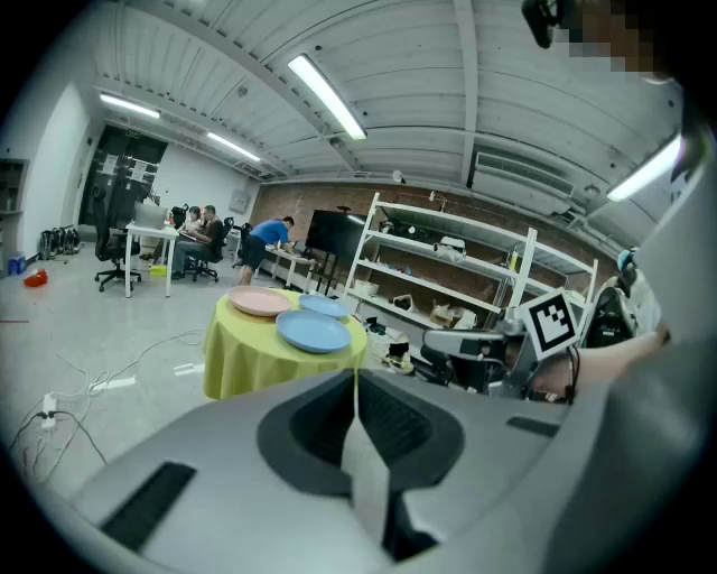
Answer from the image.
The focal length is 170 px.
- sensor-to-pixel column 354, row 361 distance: 51 centimeters
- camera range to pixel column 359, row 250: 224 centimeters
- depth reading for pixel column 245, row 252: 233 centimeters
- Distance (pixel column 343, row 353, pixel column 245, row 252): 259 centimeters
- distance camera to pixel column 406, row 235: 201 centimeters
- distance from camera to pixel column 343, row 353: 49 centimeters
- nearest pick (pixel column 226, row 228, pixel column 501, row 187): pixel column 501, row 187
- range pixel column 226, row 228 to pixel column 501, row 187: 420 centimeters
